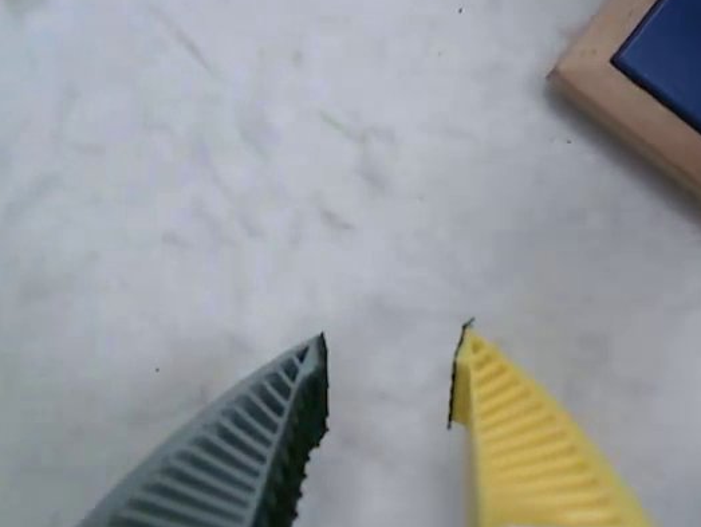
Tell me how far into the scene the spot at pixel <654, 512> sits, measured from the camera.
The depth is 16.6 centimetres.
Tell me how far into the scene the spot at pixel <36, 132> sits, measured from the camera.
The depth is 17.4 centimetres.
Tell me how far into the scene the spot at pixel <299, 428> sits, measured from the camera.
The depth is 10.7 centimetres.
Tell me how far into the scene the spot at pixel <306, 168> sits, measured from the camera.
The depth is 16.8 centimetres.
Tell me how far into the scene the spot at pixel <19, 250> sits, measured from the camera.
The depth is 17.7 centimetres.
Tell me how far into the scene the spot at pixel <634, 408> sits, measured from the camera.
The depth is 16.5 centimetres.
